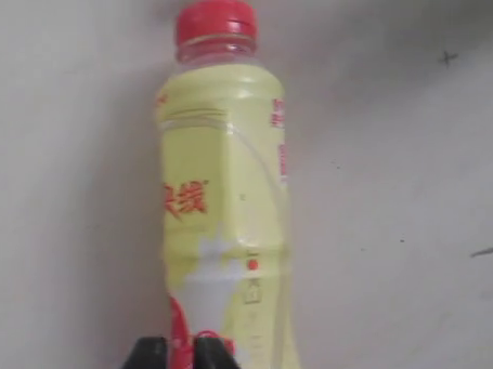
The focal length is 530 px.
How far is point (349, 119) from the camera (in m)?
0.292
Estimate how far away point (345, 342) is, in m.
0.283
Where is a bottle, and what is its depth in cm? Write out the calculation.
Location: (220, 107)
Edge pixels: (163, 216), (288, 208)
Size in pixels = sqrt((288 - 163)^2 + (216 - 208)^2) = 125 px
Physical size ≈ 5.8 cm
Depth = focal length * physical size / size in pixels = 530 * 5.8 / 125 = 24.6 cm
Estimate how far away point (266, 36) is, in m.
0.301
